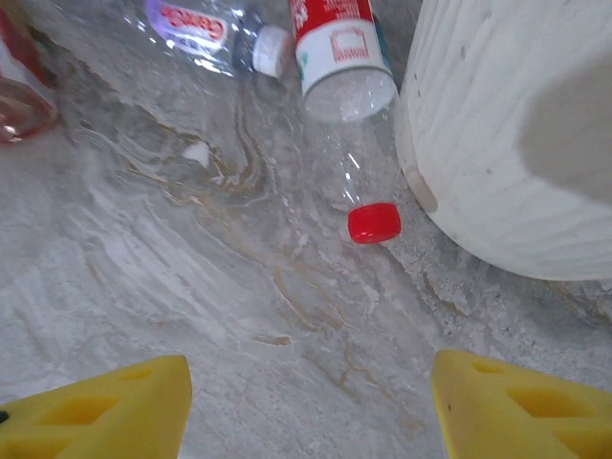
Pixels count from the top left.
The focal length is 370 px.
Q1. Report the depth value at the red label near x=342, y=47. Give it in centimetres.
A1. 23.1 centimetres

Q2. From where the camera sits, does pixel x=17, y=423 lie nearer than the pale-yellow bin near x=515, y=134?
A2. yes

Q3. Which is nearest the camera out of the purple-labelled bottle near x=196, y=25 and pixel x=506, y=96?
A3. pixel x=506, y=96

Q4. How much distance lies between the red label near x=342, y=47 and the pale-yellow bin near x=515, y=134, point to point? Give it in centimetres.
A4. 12.9 centimetres

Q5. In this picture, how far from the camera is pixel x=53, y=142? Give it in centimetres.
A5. 28.8 centimetres

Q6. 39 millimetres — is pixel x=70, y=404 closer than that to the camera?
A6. no

